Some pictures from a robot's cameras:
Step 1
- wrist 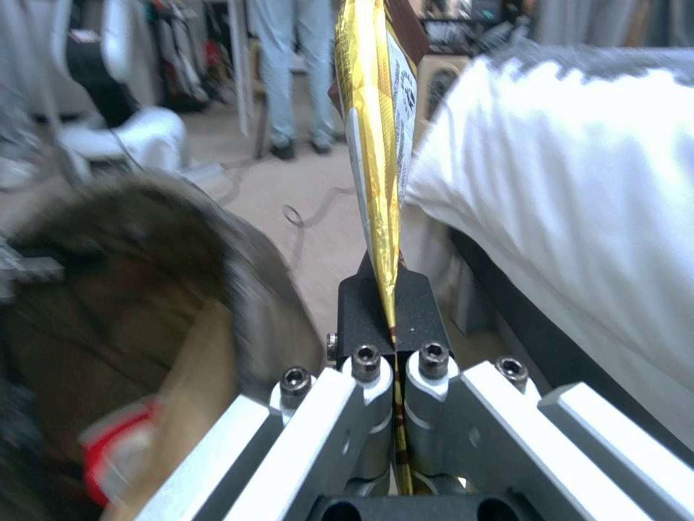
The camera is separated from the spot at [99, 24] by 149 cm.
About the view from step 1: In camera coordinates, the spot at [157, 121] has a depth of 167 cm.
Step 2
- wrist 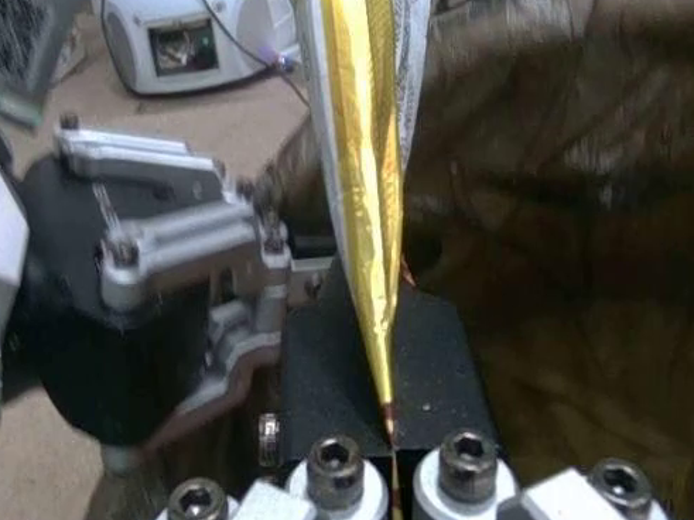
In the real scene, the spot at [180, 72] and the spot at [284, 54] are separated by 27 cm, point to point.
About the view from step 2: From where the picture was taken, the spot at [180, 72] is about 172 cm away.
